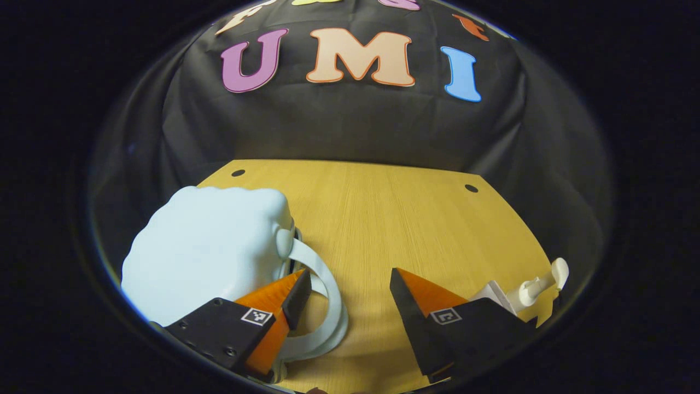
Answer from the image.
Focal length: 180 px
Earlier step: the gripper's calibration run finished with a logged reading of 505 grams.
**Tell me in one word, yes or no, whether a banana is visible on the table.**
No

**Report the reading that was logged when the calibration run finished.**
505 grams

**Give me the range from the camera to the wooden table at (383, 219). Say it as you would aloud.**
Fifteen inches

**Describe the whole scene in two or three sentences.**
A gripper with black and orange fingers reaches over a light wooden table, seen through a fisheye lens. A pale blue object with a scalloped edge and a looped handle sits on the left, and a small white item lies at the right edge. Behind the table hangs a dark cloth with colourful letters on it.

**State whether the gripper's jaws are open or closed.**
The gripper's jaws are open.

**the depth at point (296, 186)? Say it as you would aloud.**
Nineteen inches

